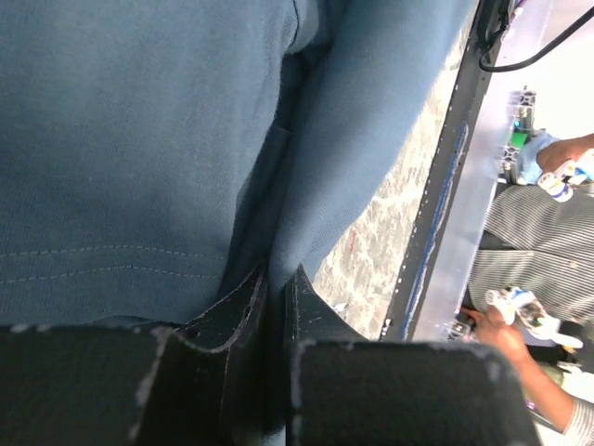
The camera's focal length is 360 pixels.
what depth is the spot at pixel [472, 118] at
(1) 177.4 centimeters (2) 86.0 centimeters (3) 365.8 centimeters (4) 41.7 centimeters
4
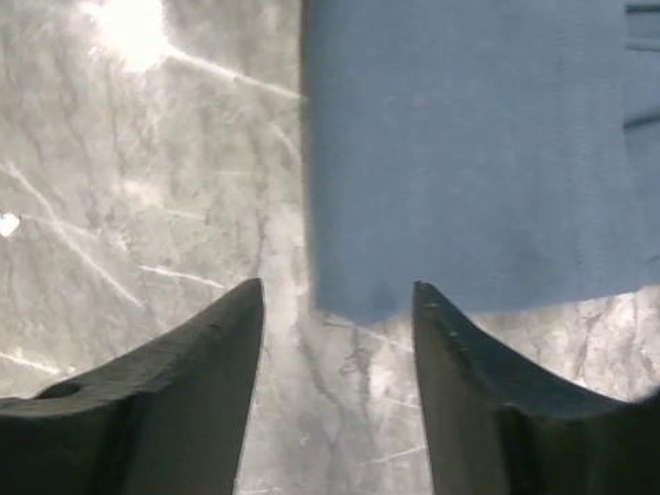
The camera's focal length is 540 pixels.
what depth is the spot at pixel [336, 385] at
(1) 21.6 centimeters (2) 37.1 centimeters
1
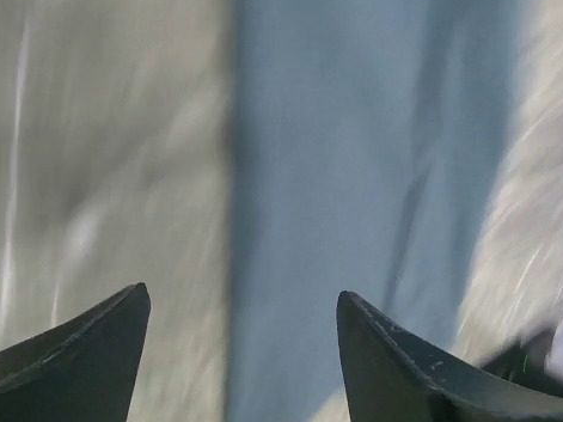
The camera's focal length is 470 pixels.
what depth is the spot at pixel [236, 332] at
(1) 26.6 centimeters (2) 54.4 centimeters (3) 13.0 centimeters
1
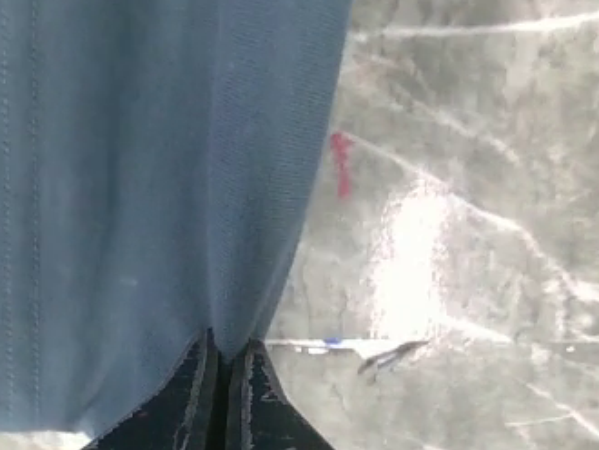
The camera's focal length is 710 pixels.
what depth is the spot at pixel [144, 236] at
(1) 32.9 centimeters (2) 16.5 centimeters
2
